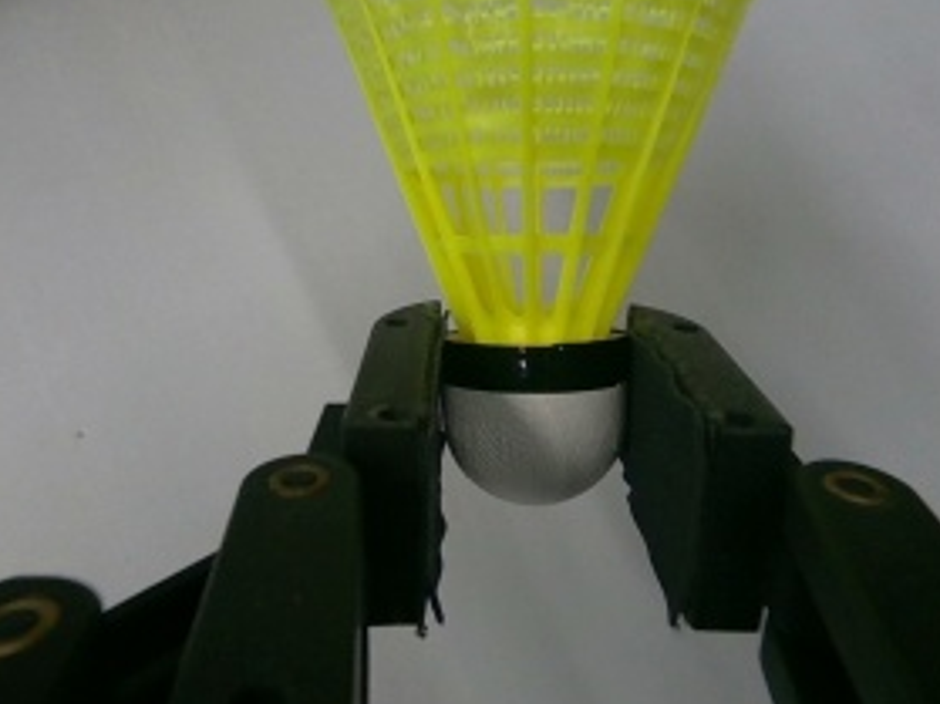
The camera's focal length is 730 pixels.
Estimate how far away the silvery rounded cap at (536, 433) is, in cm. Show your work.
Actual size ≈ 2.0 cm
Opposite edges: (535, 350), (538, 505)
Size in the image = √((538 - 535)² + (505 - 350)²) = 155 px
Depth = focal length × actual size / size in the image = 730 × 2.0 / 155 = 9.4 cm
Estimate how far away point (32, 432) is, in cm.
16.7
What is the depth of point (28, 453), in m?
0.17
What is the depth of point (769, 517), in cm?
7.3
